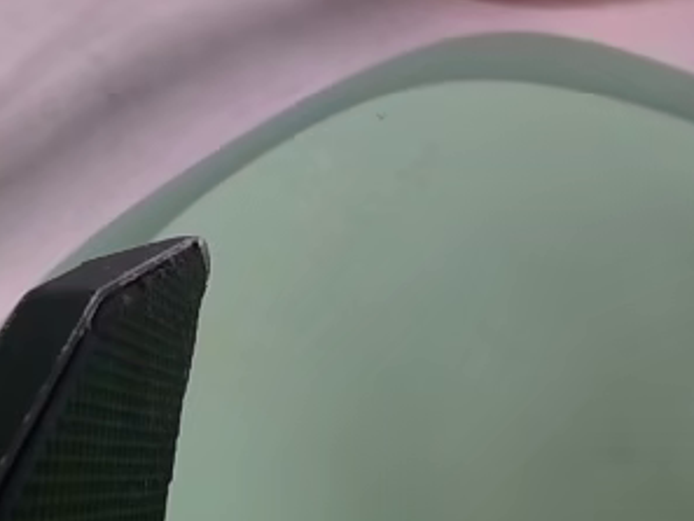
So how far away from us is the point at (x=183, y=73) in this picture? 352 millimetres
What's the depth of the point at (x=382, y=302) in this frame? 228 millimetres
What depth would a depth sensor at the camera report for the point at (x=391, y=71)? 306 millimetres
Say how much deeper the point at (x=234, y=167) sits than the point at (x=585, y=223). 64 millimetres
